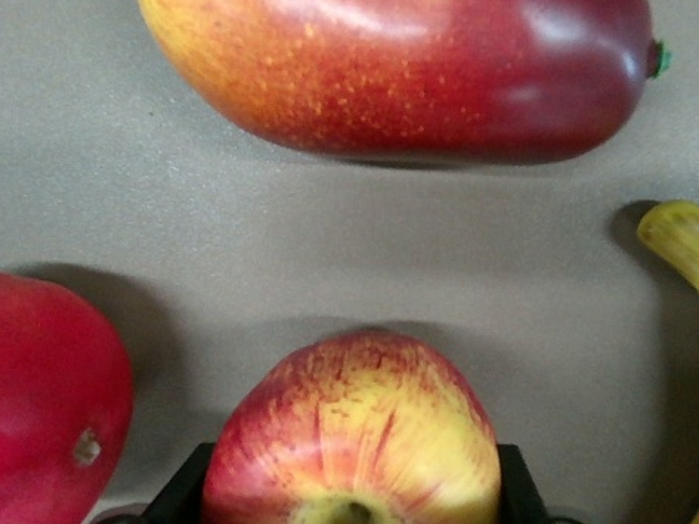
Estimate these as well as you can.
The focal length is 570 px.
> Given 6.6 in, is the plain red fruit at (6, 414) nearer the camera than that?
yes
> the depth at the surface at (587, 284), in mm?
170 mm
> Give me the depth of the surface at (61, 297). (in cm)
15.2 cm
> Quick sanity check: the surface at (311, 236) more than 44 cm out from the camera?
no
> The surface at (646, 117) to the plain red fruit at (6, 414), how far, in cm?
18.0 cm
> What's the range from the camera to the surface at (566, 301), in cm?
17.1 cm
